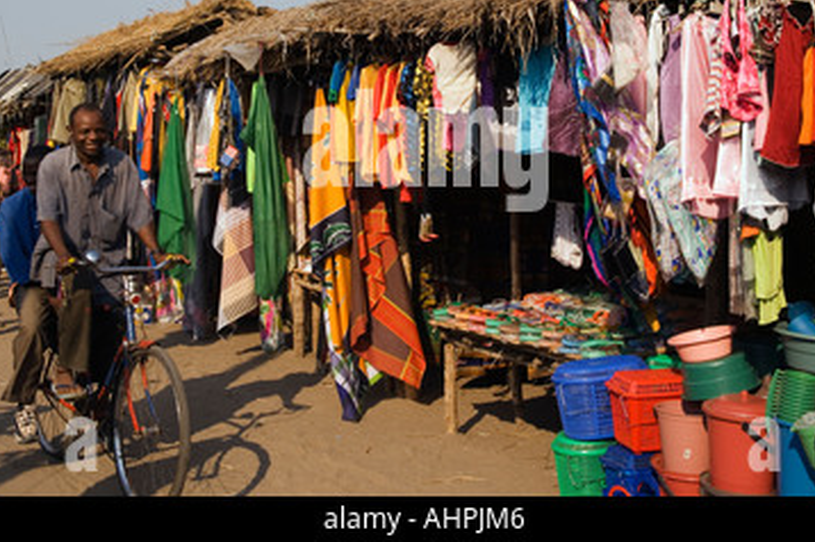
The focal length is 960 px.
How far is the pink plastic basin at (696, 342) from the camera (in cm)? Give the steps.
Edge pixels: (667, 344), (733, 333)
Actual span ≈ 32.0 cm
Span in pixels = √((733 − 667)² + (344 − 333)²) = 67 px
Distance = focal length × actual span ÷ span in pixels = 960 × 32.0 ÷ 67 = 458.5 cm
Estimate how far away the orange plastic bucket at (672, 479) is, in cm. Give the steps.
Edge pixels: (656, 475), (701, 475)
Actual span ≈ 21.6 cm
Span in pixels = 701 − 656 = 45 px
Distance = focal length × actual span ÷ span in pixels = 960 × 21.6 ÷ 45 = 460.8 cm
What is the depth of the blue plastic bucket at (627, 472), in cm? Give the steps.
Edge pixels: (603, 470), (655, 470)
Actual span ≈ 25.9 cm
Span in pixels = 655 − 603 = 52 px
Distance = focal length × actual span ÷ span in pixels = 960 × 25.9 ÷ 52 = 478.2 cm
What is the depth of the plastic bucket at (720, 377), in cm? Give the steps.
Edge pixels: (683, 385), (755, 370)
Actual span ≈ 35.0 cm
Span in pixels = √((755 − 683)² + (385 − 370)²) = 74 px
Distance = focal length × actual span ÷ span in pixels = 960 × 35.0 ÷ 74 = 454.1 cm
